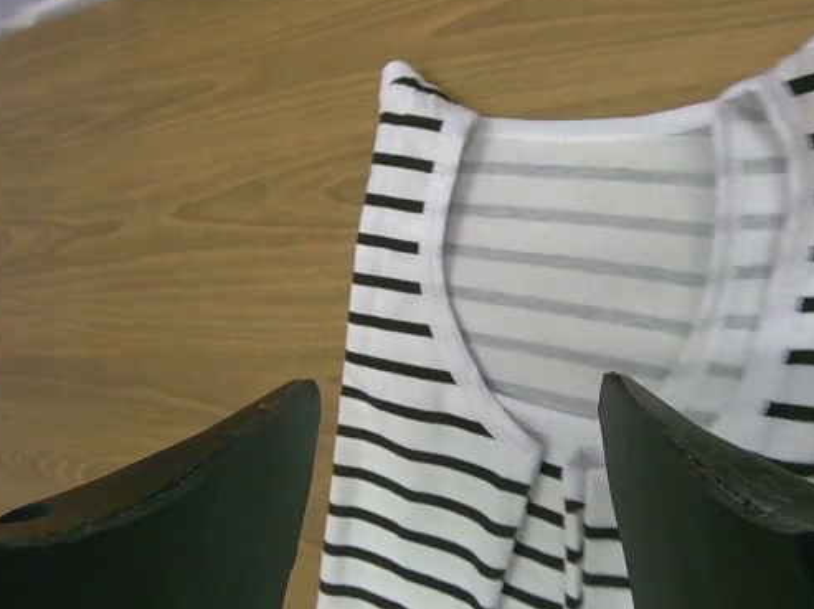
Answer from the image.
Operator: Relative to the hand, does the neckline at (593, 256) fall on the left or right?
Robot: right
